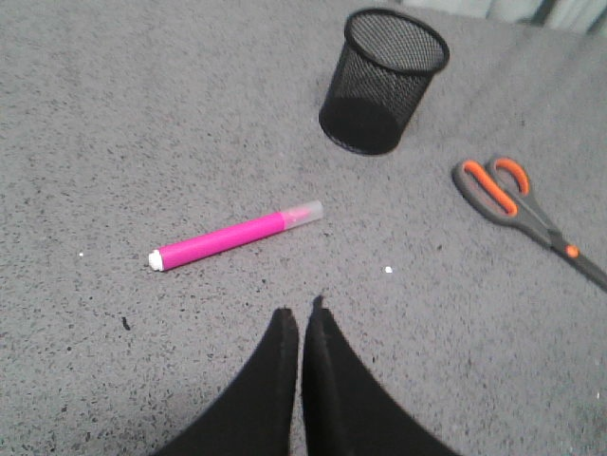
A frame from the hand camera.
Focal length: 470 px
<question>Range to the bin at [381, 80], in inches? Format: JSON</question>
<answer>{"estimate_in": 14.2}</answer>
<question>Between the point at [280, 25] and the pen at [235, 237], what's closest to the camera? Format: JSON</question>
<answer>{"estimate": "pen at [235, 237]"}</answer>
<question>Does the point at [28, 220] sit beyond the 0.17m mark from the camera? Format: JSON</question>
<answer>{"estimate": true}</answer>
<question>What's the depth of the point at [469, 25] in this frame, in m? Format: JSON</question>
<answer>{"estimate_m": 0.627}</answer>
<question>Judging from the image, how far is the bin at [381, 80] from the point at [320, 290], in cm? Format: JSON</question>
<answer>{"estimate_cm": 16.7}</answer>
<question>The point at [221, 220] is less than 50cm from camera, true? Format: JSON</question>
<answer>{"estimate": true}</answer>
